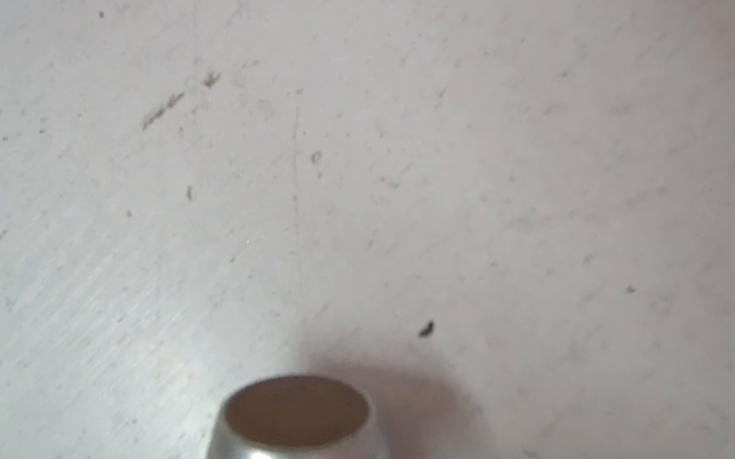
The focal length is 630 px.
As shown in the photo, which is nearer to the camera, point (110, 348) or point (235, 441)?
point (235, 441)

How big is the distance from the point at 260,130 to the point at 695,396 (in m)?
0.078

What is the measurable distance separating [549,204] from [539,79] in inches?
0.75

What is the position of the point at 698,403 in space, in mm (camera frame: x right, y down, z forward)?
(46, 22, 95)

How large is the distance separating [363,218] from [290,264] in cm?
1.5

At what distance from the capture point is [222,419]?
9.0 cm

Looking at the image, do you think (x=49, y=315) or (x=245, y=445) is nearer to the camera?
(x=245, y=445)

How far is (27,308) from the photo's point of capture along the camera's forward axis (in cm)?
12.0

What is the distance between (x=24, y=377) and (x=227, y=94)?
0.065 meters

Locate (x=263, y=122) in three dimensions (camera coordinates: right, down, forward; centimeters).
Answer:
(-2.0, -1.9, 11.3)

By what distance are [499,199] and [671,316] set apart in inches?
1.13

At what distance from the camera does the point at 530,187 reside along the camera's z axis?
0.336ft

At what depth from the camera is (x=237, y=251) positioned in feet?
0.367

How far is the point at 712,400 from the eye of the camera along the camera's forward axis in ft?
0.312

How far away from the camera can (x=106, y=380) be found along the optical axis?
0.115 m

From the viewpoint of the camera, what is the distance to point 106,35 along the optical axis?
0.123m

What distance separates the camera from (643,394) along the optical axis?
97 millimetres

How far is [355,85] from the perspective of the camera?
0.361 feet

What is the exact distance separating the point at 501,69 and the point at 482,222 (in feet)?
0.079

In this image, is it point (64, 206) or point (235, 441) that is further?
point (64, 206)

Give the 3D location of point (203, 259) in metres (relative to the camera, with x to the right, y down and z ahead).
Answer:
(-0.031, 0.005, 0.113)
